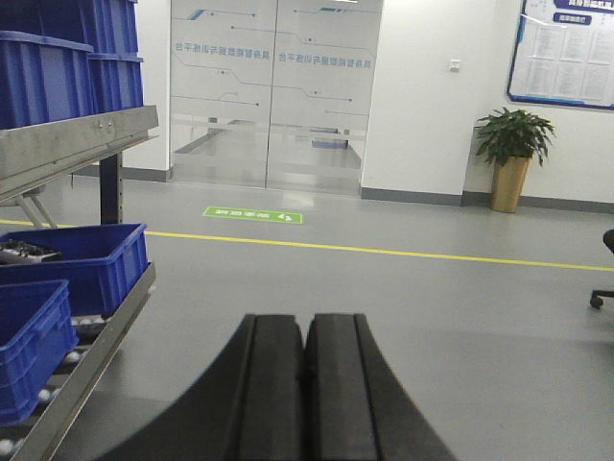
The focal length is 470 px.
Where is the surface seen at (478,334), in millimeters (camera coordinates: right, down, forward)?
(812, 566, 2142)

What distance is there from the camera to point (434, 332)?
2.13 m

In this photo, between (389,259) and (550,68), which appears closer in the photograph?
(389,259)

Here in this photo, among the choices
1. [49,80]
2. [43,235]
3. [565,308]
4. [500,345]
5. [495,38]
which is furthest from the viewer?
[495,38]

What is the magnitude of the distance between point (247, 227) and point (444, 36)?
8.412ft

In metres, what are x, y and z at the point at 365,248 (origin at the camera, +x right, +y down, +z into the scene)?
(0.448, 0.261, 3.166)

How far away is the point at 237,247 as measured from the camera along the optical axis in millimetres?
2995

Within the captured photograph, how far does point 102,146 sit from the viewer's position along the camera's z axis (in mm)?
1107

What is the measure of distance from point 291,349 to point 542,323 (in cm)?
256.3

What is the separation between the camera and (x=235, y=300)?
7.428 ft

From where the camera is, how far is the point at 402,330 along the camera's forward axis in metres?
2.12

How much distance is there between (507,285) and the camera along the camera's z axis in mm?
2732

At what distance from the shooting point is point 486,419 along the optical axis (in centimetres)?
158.4

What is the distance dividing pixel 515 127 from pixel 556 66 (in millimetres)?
849

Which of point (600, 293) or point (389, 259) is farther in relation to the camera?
point (389, 259)

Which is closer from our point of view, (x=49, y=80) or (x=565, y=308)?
(x=49, y=80)

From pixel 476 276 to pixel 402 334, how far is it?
0.97 meters

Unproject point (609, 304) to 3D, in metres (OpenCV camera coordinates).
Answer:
(1.668, 0.512, 2.540)

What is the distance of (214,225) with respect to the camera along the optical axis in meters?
3.40

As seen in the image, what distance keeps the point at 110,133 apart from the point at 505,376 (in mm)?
1658

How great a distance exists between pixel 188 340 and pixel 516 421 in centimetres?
122.7

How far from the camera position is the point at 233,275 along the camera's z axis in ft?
8.40

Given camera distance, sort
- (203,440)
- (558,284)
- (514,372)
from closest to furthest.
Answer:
(203,440) → (514,372) → (558,284)
